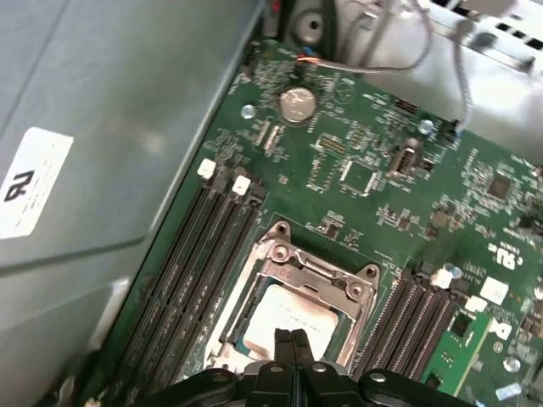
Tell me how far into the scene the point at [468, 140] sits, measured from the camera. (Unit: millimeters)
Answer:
189 mm
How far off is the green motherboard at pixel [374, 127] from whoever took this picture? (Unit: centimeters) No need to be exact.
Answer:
19 cm
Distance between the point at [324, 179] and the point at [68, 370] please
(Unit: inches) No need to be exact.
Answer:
7 in
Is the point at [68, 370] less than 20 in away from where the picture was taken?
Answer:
Yes
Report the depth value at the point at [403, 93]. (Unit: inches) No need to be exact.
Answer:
8 in
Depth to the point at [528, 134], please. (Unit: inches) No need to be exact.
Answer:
8 in
